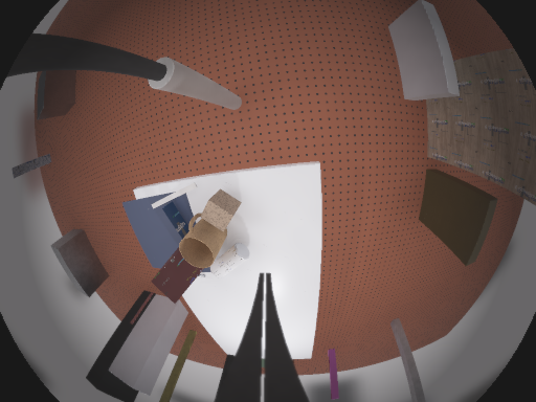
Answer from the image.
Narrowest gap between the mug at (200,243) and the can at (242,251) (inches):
0.9
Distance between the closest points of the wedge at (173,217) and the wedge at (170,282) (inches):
0.9
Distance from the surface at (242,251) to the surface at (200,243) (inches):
4.9
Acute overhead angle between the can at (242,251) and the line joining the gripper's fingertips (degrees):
47
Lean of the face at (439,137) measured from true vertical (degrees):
0
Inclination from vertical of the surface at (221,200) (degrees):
1
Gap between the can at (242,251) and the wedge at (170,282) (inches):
0.6
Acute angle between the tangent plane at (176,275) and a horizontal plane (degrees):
67
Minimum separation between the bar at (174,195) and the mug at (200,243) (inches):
2.5
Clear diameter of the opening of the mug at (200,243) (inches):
3.5
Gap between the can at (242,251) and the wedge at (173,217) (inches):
4.4
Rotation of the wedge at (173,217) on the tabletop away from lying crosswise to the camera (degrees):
63
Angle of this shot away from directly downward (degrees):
23
